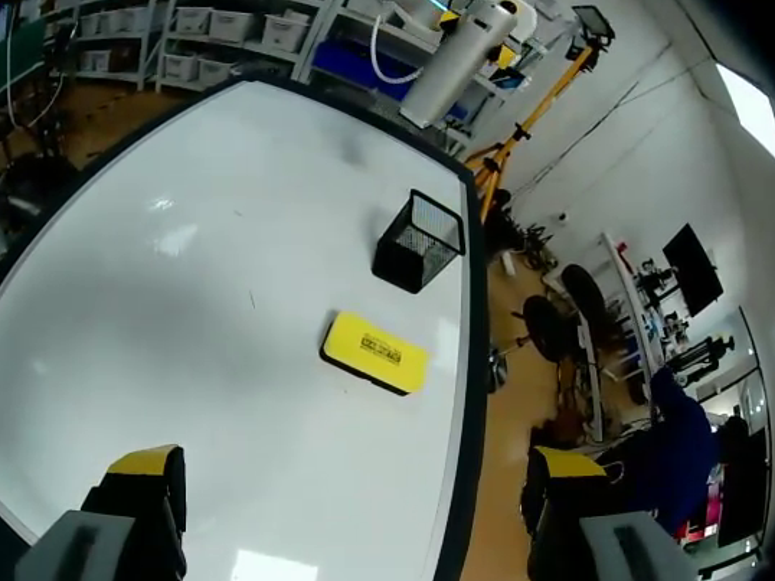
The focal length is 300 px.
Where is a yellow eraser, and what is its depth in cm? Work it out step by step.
Pixel: (359, 349)
Endpoints: (329, 331), (424, 381)
Size in pixels = √((424 − 329)² + (381 − 331)²) = 107 px
Real size ≈ 11.3 cm
Depth = focal length × real size / size in pixels = 300 × 11.3 / 107 = 31.7 cm
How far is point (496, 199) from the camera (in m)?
1.91
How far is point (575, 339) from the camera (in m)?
2.01
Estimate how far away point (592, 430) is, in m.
1.61
